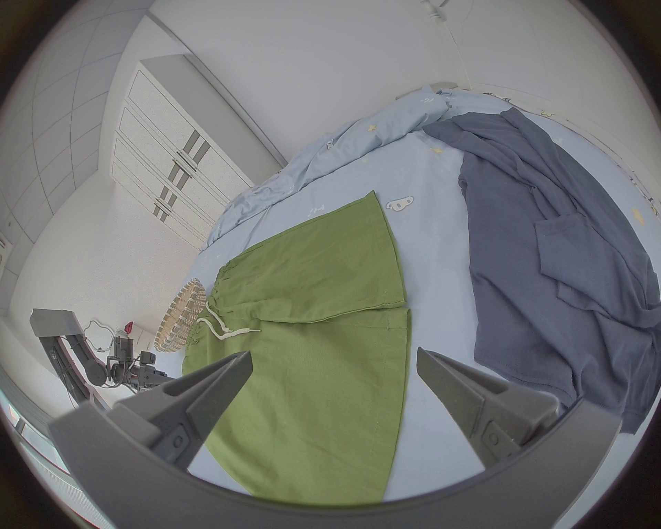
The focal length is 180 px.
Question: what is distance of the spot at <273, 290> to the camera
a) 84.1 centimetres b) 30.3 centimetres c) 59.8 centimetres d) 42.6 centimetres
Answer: b)

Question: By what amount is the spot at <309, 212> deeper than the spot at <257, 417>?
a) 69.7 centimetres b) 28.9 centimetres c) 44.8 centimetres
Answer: b)

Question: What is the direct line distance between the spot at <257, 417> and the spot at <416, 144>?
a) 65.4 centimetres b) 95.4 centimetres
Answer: a)

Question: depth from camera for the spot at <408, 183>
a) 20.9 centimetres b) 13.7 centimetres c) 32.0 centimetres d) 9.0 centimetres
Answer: c)

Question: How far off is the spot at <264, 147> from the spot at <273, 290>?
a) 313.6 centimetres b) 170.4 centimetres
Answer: b)

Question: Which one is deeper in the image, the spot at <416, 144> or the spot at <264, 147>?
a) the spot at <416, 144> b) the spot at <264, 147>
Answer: b)

